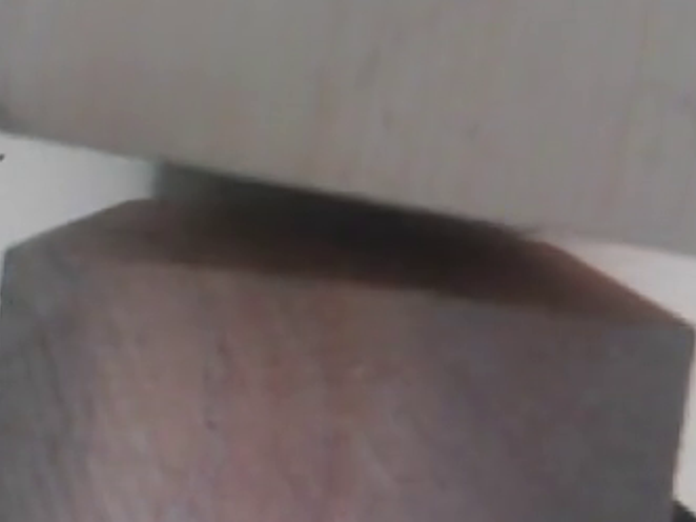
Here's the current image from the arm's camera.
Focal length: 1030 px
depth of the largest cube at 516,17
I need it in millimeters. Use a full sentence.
The range from the camera to the largest cube at 516,17 is 77 millimeters.
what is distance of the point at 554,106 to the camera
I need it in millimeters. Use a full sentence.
The point at 554,106 appears at a camera distance of 78 millimeters.
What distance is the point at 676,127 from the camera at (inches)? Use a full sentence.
Along the camera's viewing axis, the point at 676,127 is 3.1 inches out.
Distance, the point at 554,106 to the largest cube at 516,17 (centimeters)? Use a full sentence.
The 3D distance between the point at 554,106 and the largest cube at 516,17 comes to 0.7 centimeters.
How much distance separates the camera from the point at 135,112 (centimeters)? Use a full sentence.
From the lens, the point at 135,112 is about 7.9 centimeters away.
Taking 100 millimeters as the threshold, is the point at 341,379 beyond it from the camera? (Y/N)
N.
